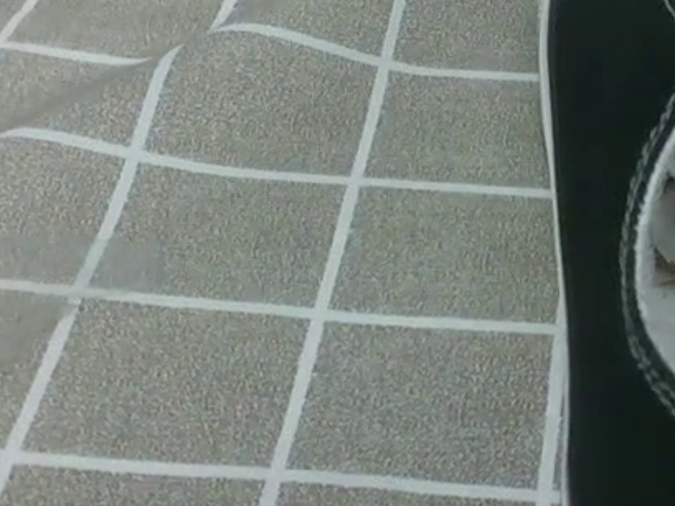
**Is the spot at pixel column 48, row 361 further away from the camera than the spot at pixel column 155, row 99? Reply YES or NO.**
NO

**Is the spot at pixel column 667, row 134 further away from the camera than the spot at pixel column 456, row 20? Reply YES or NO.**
NO

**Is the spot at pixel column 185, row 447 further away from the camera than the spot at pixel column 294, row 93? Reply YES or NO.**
NO

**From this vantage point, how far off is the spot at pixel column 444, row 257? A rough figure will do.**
The spot at pixel column 444, row 257 sits about 310 millimetres away.

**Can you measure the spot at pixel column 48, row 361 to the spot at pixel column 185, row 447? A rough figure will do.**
About 36 millimetres.

